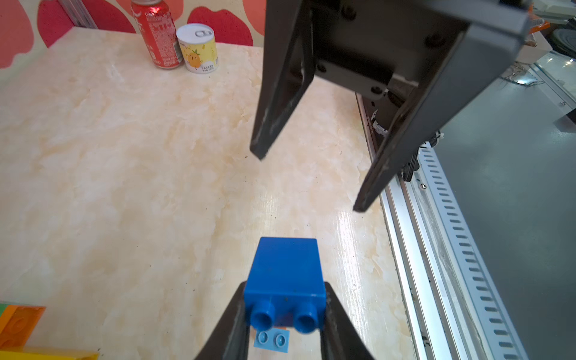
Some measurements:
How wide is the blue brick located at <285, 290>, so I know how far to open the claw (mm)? 31 mm.
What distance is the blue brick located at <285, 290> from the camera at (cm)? 7.8 cm.
